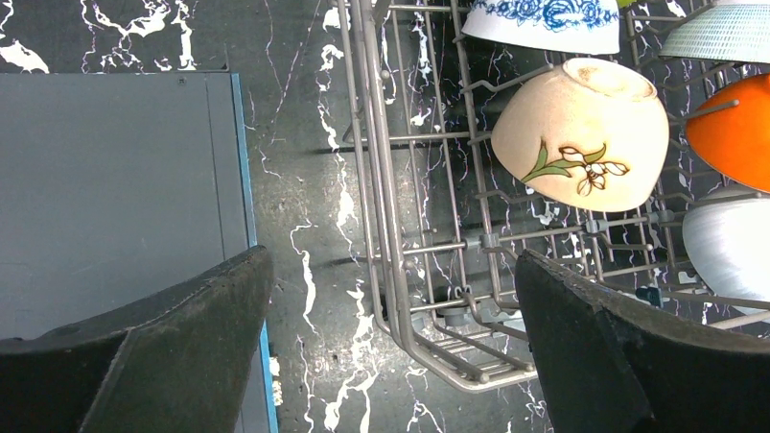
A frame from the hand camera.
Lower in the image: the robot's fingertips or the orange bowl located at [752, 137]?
the robot's fingertips
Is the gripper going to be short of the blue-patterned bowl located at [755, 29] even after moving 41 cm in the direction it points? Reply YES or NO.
NO
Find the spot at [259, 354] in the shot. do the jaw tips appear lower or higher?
higher
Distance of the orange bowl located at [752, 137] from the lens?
30.0 cm
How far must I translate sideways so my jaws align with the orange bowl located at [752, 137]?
right 26.2 cm
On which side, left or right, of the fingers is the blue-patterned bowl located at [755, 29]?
right
